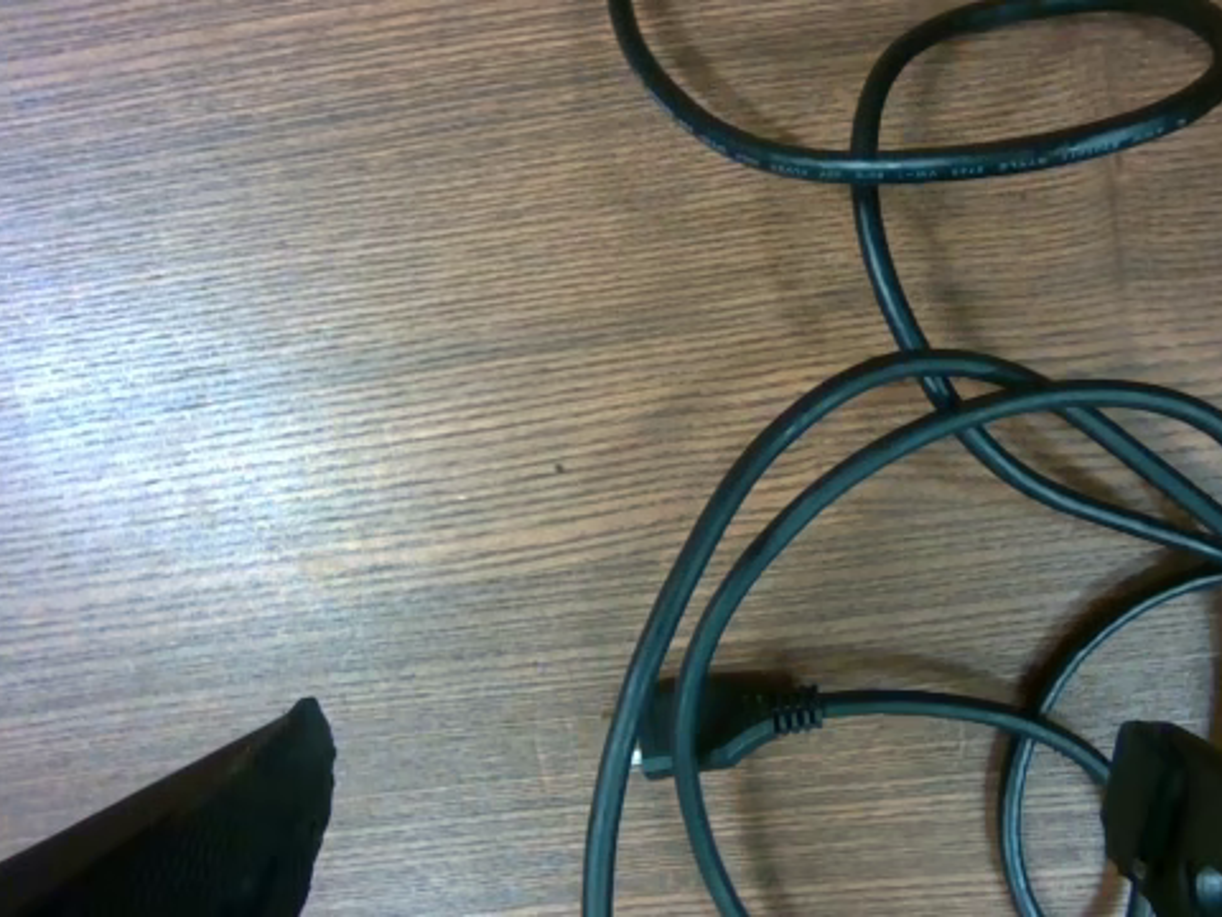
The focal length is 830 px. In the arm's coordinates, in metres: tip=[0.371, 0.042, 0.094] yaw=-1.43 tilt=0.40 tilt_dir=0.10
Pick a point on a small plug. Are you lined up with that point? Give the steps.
Small plug: pixel (754, 709)
Spot straight below the gripper: (727, 606)
Error right in the image: about 0.007 m
Error up in the image: about -0.027 m
Image right, in the arm's axes = (cos(yaw), sin(yaw)) = (cos(-1.43), sin(-1.43)) = (0.140, -0.990)
Image up, in the arm's axes = (-sin(yaw), cos(yaw)) = (0.990, 0.140)
Move = error right * image right + error up * image up = 0.007 * (0.140, -0.990) + (-0.027) * (0.990, 0.140) = (-0.026, -0.011) m
New position = tip + move = (0.371, 0.042) + (-0.026, -0.011) = (0.345, 0.031) m
Length of the move = sqrt((-0.026)^2 + (-0.011)^2) = 0.028 m
Lined up (within 0.02 m)? 0.028 >= 0.02, so no
